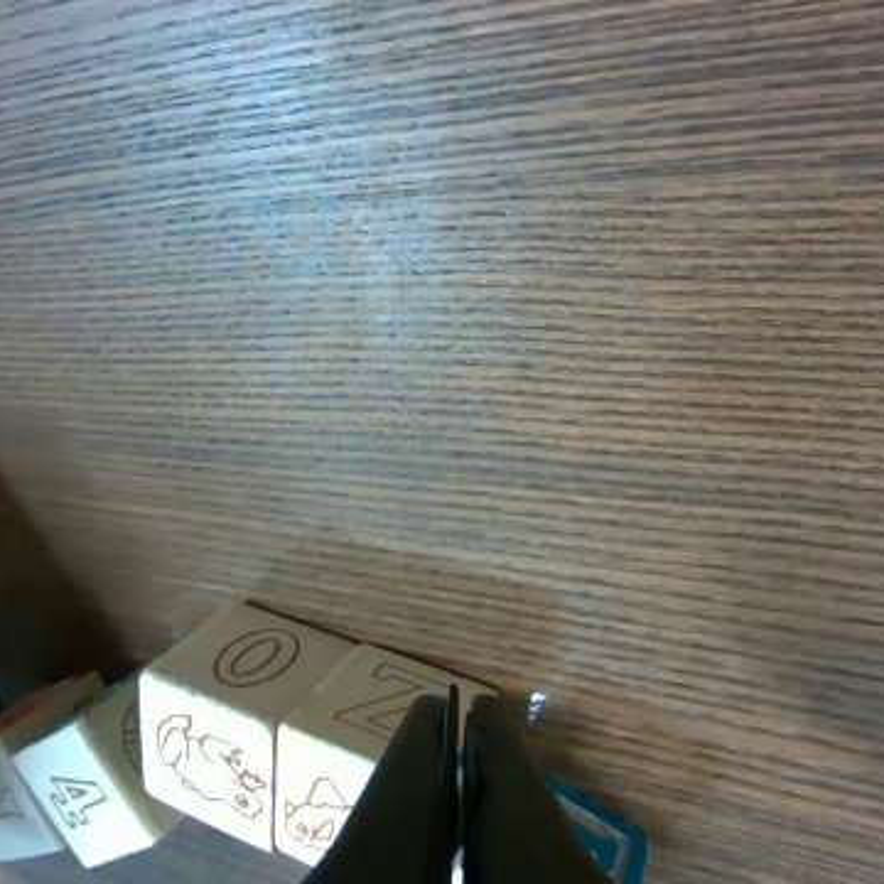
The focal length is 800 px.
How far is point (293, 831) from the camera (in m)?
0.139
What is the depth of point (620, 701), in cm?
14.1
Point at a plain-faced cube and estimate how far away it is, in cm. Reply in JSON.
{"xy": [337, 728], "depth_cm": 13.5}
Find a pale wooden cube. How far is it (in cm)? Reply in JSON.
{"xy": [224, 686], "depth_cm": 14.3}
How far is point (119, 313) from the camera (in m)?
0.163
